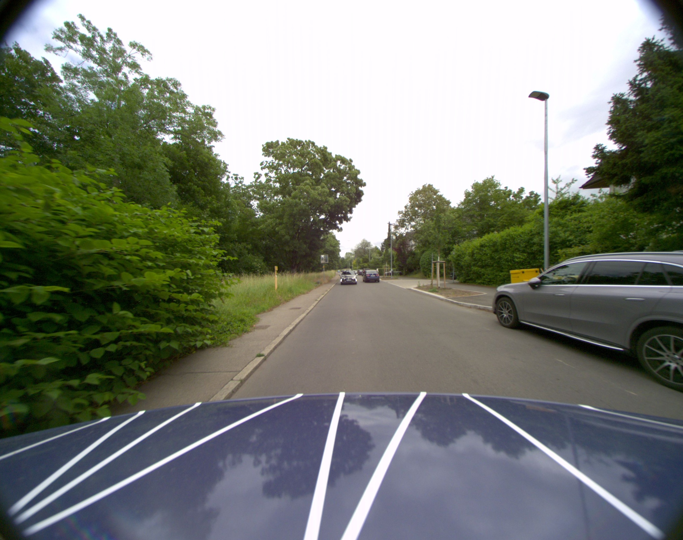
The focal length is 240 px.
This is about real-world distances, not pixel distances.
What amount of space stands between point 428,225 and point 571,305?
2863 centimetres

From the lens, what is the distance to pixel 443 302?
11088mm

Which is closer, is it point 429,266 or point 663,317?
point 663,317

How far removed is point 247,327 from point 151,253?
12.2ft

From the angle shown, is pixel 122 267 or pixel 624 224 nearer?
pixel 122 267

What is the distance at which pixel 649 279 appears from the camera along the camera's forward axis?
3.06 meters

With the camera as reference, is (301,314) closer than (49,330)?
No

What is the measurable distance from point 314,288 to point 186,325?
1640 centimetres

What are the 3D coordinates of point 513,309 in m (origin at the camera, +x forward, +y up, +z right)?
(5.37, -0.83, 3.81)

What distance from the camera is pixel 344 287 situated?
21.4 meters

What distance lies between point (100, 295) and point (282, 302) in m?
8.58

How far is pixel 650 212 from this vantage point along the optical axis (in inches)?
211

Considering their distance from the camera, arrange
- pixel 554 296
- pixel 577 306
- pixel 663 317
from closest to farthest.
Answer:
pixel 663 317 → pixel 577 306 → pixel 554 296

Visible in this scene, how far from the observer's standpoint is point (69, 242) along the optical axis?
2101mm

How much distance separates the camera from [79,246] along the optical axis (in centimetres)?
225

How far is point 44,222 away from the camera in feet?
4.99

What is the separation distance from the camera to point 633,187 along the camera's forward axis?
20.8 ft

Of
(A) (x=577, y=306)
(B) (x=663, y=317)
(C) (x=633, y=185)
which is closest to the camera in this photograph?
(B) (x=663, y=317)

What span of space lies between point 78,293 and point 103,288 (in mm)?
553

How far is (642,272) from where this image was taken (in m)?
3.22

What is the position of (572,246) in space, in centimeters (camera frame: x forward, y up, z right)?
(1049, 115, 1004)

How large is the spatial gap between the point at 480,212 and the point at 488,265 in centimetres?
1508

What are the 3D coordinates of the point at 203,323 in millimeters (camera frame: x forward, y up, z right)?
(4016, -851, -2327)
